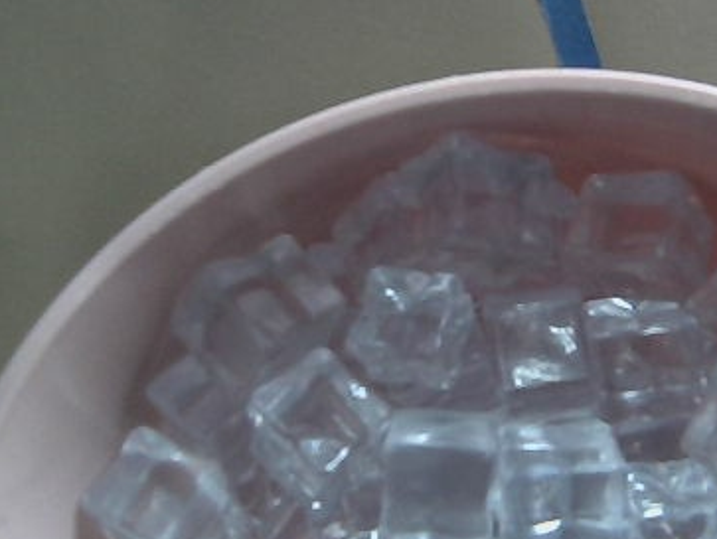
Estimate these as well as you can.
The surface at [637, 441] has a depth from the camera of 7.2 inches.
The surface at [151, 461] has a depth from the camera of 7.7 inches.
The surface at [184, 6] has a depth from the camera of 9.4 inches.
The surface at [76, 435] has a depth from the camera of 7.1 inches.
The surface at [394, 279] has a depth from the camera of 7.1 inches.
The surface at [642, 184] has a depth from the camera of 7.0 inches.
